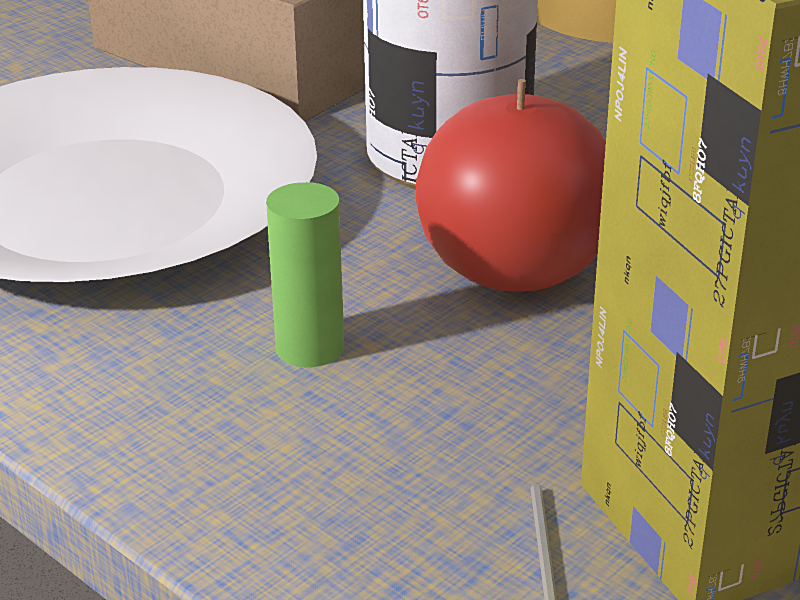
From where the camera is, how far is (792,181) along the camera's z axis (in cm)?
34.2

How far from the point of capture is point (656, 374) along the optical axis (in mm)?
397

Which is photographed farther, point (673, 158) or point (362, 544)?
point (362, 544)

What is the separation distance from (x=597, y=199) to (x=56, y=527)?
0.663 feet

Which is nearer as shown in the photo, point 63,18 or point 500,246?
point 500,246

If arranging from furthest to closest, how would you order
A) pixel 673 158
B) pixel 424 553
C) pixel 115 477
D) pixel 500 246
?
pixel 500 246 → pixel 115 477 → pixel 424 553 → pixel 673 158

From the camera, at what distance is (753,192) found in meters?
0.338

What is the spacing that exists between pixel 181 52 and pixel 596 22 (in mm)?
190

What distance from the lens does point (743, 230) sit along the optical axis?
34.4 centimetres

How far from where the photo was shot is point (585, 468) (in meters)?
0.450

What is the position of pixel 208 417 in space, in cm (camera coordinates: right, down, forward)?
(-6.0, 3.7, 48.5)

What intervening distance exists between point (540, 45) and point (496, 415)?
0.278 m

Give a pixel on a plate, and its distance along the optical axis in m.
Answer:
(137, 170), 0.609 m

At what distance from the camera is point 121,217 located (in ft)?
1.900

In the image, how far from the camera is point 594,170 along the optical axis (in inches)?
20.09

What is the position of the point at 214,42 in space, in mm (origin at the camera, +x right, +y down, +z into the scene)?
(-79, -110, 659)

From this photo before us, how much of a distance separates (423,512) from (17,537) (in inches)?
38.47

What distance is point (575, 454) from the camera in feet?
1.535
